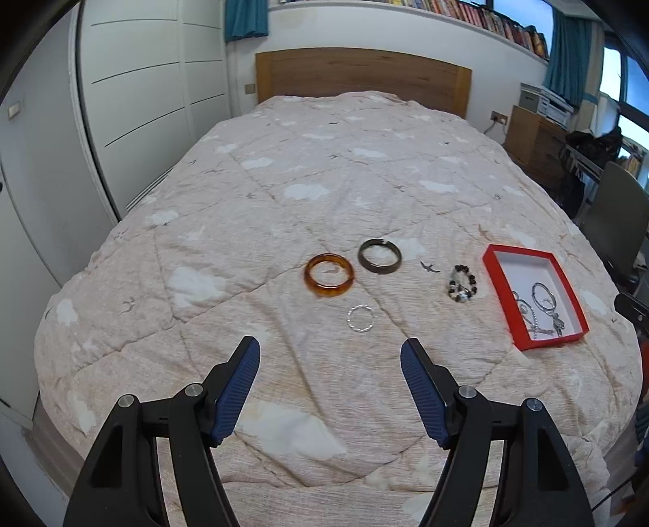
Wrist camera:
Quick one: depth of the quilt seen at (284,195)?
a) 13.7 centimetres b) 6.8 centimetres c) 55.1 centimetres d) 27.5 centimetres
c) 55.1 centimetres
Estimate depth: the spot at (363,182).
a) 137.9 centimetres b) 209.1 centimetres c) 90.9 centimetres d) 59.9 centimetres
d) 59.9 centimetres
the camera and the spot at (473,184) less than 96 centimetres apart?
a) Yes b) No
a) Yes
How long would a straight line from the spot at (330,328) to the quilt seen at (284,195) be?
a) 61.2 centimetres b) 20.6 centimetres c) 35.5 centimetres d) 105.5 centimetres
c) 35.5 centimetres
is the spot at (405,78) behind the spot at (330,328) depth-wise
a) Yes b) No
a) Yes
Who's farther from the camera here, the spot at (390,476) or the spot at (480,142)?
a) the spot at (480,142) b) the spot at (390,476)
a) the spot at (480,142)
